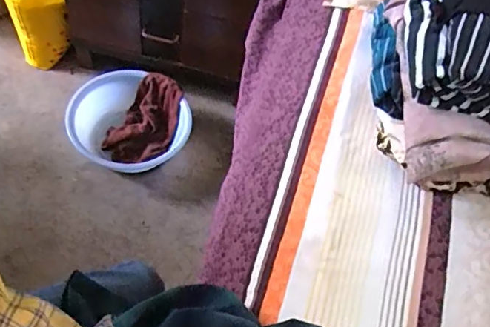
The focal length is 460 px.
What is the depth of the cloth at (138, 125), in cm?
138.1
